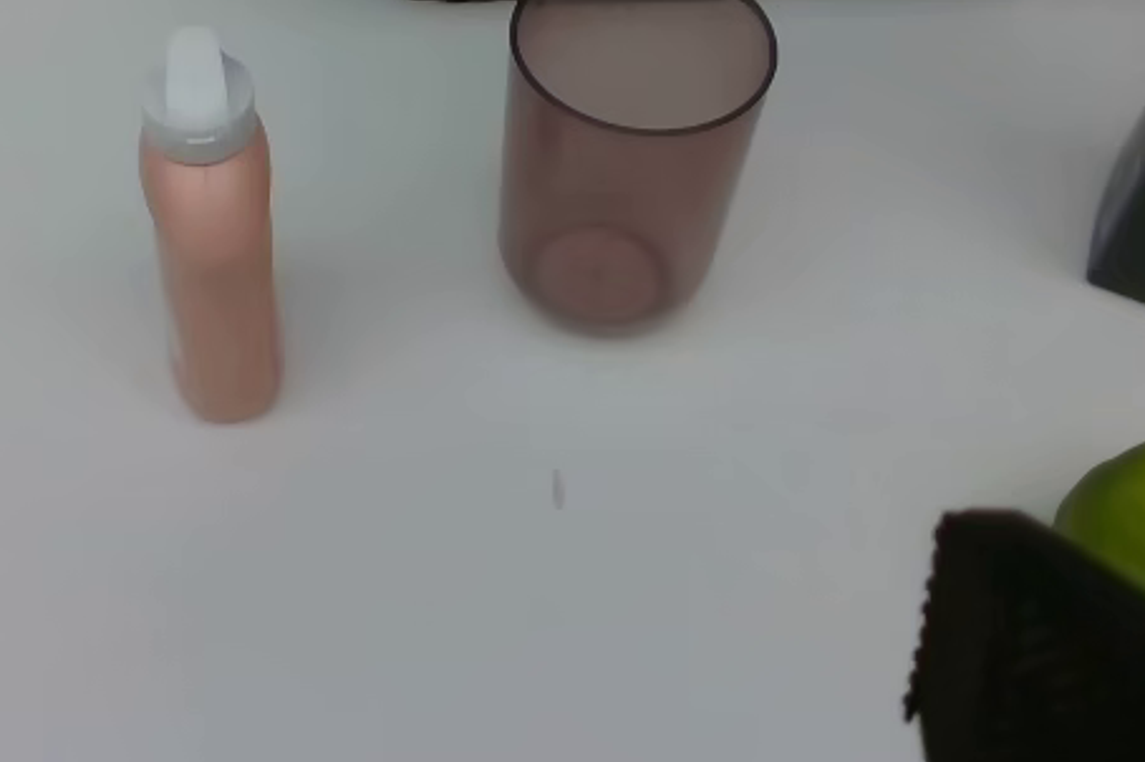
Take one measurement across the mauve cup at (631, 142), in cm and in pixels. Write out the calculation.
Real size ≈ 6.4 cm
Opposite edges: (504, 136), (744, 149)
Size in the image = √((744 − 504)² + (149 − 136)²) = 240 px
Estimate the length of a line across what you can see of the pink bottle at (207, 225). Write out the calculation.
Real size ≈ 2.9 cm
Opposite edges: (155, 228), (268, 222)
Size in the image = √((268 − 155)² + (228 − 222)²) = 113 px
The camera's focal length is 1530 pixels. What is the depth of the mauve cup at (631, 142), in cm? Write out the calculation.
Distance = focal length × real size / size in the image = 1530 × 6.4 / 240 = 40.8 cm
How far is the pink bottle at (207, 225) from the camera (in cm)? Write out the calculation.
Distance = focal length × real size / size in the image = 1530 × 2.9 / 113 = 39.3 cm
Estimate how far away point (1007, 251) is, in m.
0.48
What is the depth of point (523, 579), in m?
0.41
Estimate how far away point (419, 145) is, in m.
0.51
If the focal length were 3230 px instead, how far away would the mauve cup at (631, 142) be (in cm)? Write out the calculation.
Distance = focal length × real size / size in the image = 3230 × 6.4 / 240 = 86.1 cm
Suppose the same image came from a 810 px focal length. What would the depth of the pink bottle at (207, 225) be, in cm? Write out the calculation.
Distance = focal length × real size / size in the image = 810 × 2.9 / 113 = 20.8 cm
